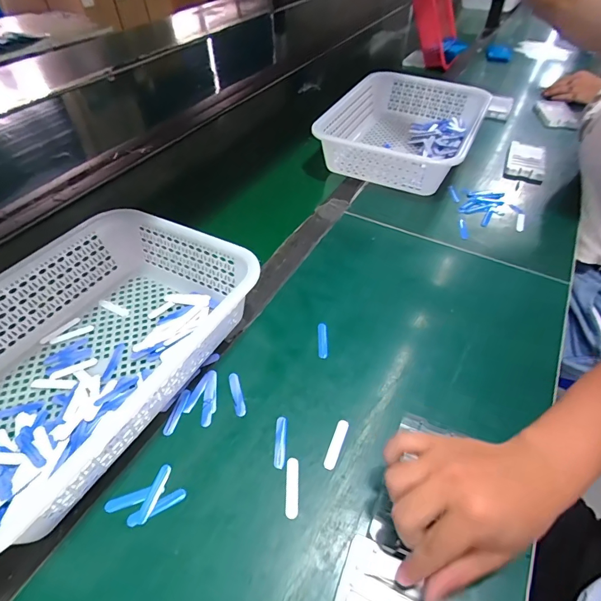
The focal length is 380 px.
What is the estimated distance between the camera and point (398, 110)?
91.2cm

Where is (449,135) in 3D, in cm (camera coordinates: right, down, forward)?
(32.0, -35.3, 82.5)

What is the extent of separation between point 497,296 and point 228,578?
1.514ft

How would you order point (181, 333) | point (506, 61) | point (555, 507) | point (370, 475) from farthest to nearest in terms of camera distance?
point (506, 61) > point (181, 333) > point (370, 475) > point (555, 507)

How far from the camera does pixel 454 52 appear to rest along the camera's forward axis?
4.068ft

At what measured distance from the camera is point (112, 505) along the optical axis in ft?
1.130

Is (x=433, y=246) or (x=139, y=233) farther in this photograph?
(x=433, y=246)

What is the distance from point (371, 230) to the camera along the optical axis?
0.625 meters

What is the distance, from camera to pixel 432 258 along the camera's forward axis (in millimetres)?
587

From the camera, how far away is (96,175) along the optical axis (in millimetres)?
747

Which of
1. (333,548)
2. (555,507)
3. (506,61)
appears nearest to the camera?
(555,507)

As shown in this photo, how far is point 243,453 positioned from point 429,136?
75.4 cm

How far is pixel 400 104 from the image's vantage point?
0.906 m

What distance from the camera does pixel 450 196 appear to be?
0.684m

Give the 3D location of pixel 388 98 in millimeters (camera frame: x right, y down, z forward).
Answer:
(205, -473, 901)

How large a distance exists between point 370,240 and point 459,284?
148mm

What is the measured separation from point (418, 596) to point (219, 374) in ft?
0.884

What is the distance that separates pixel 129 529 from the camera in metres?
0.331

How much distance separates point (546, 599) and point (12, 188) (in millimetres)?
1256

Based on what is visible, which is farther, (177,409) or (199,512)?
(177,409)

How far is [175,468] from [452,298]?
401mm

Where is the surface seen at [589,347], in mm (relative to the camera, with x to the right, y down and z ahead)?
(506, 82, 673)

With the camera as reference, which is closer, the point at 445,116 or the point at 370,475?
the point at 370,475
